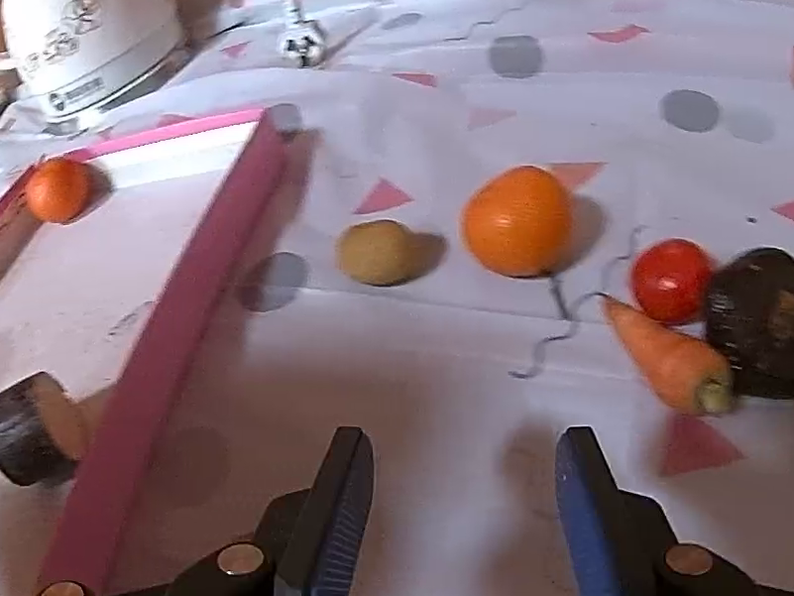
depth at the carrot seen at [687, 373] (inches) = 6.4
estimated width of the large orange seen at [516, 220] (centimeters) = 3.8
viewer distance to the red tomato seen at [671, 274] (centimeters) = 18.8
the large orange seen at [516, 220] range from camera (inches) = 8.1
